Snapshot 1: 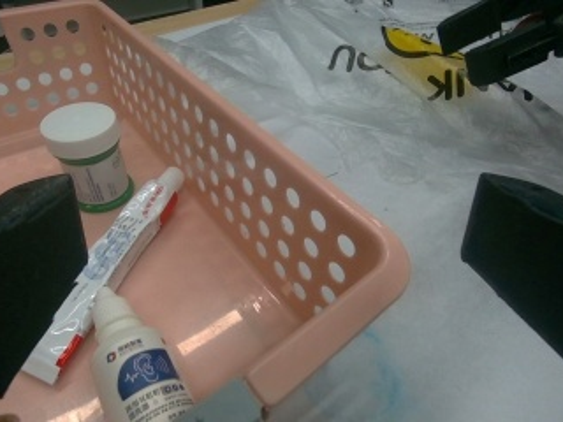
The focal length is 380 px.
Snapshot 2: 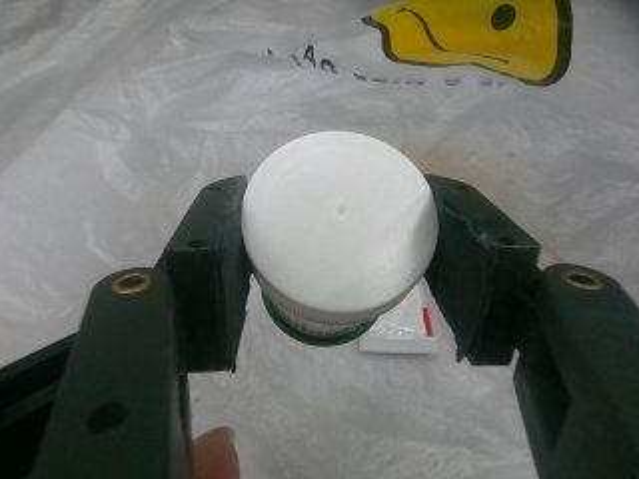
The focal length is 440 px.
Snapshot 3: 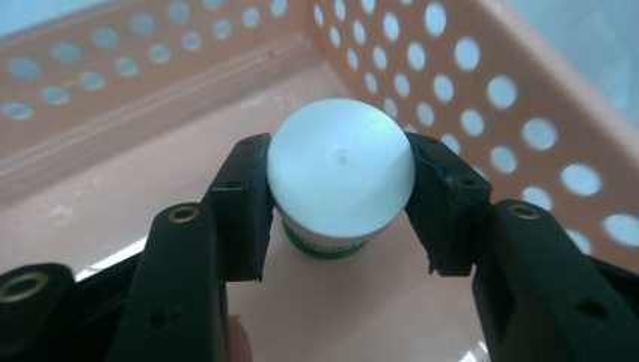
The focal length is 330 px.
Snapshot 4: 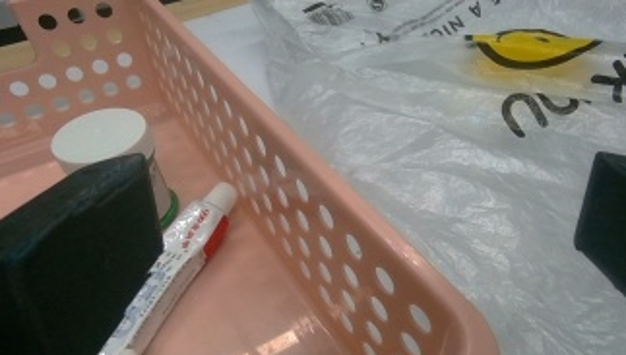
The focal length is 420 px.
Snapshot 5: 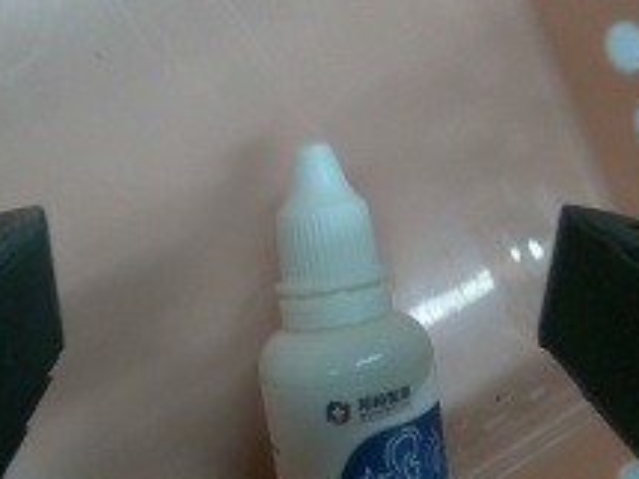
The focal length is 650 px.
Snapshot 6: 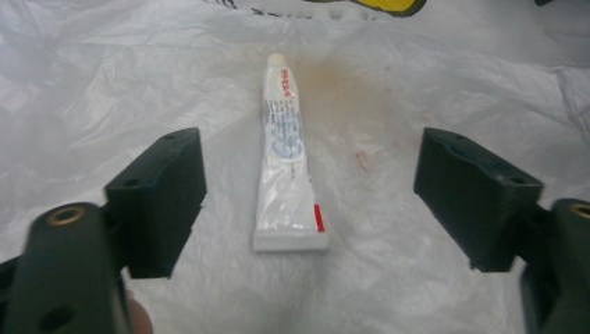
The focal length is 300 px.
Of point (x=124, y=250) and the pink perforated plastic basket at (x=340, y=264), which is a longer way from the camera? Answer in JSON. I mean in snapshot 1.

{"answer": "point (x=124, y=250)"}

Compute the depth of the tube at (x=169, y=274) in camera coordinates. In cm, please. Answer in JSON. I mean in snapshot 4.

{"answer_cm": 18.6}

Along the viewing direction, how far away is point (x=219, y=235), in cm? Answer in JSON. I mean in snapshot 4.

{"answer_cm": 21.0}

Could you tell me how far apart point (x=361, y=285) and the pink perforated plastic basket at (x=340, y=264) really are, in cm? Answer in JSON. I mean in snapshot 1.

{"answer_cm": 3.5}

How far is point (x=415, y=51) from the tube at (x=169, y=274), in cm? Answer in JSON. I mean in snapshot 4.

{"answer_cm": 25.9}

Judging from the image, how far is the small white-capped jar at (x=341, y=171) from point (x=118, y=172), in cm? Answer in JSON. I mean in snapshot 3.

{"answer_cm": 11.7}

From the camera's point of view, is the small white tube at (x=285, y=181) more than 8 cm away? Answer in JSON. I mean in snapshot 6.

{"answer": true}

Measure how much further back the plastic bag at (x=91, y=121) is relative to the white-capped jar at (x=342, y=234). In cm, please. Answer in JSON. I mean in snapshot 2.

{"answer_cm": 21.1}

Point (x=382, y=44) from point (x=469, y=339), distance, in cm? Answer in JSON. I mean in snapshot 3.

{"answer_cm": 12.2}

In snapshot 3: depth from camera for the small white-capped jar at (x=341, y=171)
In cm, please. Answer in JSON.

{"answer_cm": 8.0}

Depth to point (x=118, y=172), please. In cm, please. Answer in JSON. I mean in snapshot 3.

{"answer_cm": 14.7}

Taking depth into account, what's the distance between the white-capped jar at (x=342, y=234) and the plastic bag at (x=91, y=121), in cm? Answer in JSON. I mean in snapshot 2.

{"answer_cm": 27.5}

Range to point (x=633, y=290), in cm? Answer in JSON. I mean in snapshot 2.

{"answer_cm": 22.0}

